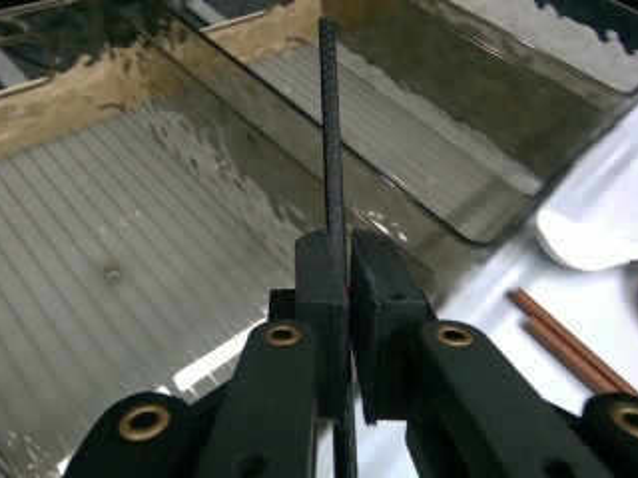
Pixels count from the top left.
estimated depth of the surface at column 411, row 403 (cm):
7.7
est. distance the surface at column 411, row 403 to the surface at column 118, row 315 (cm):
17.6
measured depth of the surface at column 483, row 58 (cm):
30.5
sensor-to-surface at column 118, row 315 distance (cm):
20.9
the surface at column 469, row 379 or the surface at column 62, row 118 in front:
surface at column 469, row 379
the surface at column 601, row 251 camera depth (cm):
28.4
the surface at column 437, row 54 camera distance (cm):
32.2
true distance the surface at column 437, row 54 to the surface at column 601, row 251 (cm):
17.7
